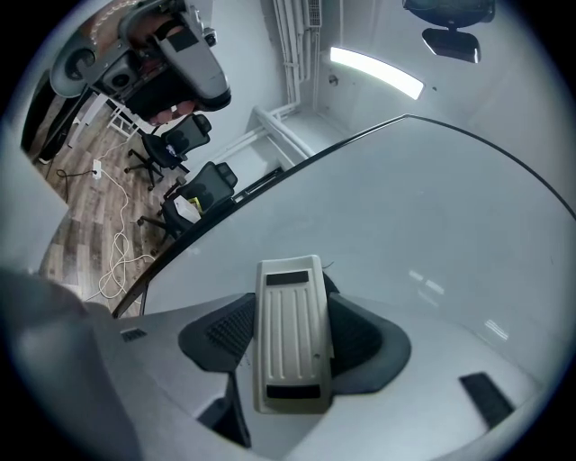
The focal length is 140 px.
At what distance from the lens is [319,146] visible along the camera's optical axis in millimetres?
2202

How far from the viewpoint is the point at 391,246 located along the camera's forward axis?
11.5 centimetres

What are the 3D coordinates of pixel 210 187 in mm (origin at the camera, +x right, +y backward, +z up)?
(-972, -1468, 512)

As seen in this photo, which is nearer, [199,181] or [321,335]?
[321,335]

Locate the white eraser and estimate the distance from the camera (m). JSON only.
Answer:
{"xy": [289, 347], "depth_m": 0.070}

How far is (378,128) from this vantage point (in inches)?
10.05

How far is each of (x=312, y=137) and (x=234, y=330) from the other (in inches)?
113.38

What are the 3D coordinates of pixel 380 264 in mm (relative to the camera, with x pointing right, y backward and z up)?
(82, -110, -31)

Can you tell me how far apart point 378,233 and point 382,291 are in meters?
0.059

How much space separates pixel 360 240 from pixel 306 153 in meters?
1.968

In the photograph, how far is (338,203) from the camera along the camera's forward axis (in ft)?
0.564

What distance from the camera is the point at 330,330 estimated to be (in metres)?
0.075

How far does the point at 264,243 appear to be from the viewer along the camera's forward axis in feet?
0.581

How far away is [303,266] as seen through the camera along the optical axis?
0.097m

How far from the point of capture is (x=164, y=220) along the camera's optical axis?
1.233m

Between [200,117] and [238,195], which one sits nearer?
[200,117]

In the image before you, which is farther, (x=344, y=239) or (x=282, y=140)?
(x=282, y=140)

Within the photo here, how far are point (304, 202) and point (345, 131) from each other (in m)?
2.997

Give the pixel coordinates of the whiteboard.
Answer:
(423,216)
